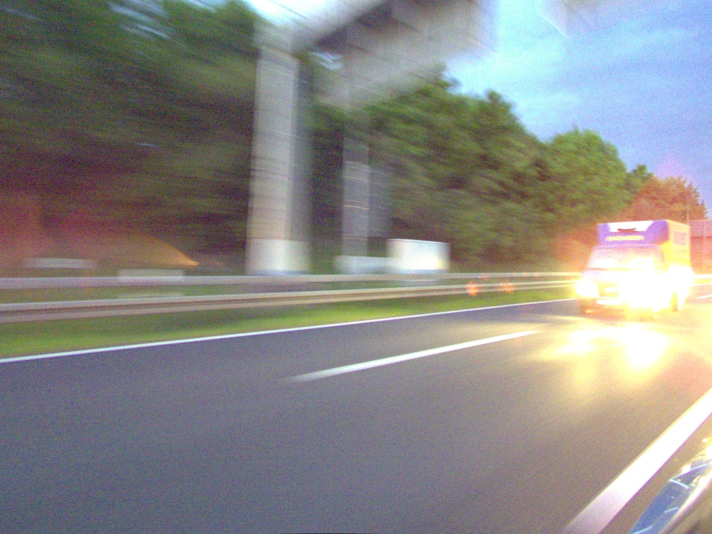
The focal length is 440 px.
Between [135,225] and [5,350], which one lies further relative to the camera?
[135,225]

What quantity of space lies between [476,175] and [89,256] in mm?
24499

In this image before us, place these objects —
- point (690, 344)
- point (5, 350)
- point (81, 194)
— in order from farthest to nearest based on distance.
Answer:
point (81, 194)
point (690, 344)
point (5, 350)

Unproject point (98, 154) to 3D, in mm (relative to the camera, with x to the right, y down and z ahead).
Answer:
(-7813, -3277, 12906)

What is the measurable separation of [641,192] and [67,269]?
63.1 m

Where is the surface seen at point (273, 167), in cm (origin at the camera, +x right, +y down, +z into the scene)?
(-242, -279, 1267)

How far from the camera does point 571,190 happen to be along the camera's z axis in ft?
113

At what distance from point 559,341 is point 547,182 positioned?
95.6 feet

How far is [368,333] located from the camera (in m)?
9.50

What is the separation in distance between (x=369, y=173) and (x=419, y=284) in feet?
14.3

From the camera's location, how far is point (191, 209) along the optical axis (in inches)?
540

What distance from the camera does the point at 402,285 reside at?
51.8 ft

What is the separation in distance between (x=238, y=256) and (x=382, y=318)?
6.30m

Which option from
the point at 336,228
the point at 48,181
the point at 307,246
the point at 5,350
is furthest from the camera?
the point at 336,228

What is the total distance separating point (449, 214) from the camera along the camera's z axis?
2561 centimetres

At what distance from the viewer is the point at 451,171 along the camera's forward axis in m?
27.2

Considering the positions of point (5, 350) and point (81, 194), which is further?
point (81, 194)

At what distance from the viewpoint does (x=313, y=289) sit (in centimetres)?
1323

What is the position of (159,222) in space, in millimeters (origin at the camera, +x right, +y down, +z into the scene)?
(-6481, -1403, 14164)

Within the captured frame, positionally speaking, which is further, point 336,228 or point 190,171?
point 336,228

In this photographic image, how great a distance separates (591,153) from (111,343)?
35.3m

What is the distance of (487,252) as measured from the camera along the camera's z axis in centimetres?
2806

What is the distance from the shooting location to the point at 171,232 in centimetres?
1521
